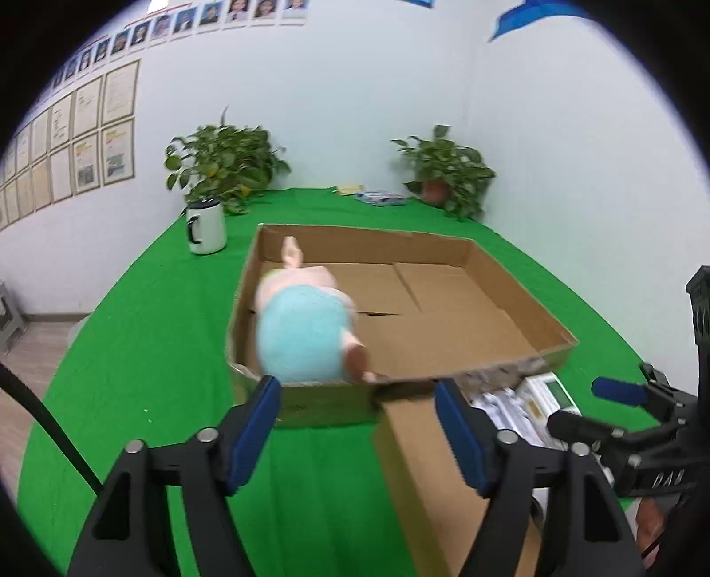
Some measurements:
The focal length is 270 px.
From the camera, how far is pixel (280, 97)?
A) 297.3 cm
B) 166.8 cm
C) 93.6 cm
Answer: C) 93.6 cm
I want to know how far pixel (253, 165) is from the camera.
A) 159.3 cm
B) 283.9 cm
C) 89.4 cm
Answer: C) 89.4 cm
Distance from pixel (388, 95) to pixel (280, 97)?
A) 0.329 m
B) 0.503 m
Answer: B) 0.503 m
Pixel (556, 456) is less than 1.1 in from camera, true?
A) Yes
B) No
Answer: B) No
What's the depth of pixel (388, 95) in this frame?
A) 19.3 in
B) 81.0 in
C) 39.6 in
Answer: C) 39.6 in
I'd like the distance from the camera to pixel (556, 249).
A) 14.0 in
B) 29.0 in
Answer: B) 29.0 in
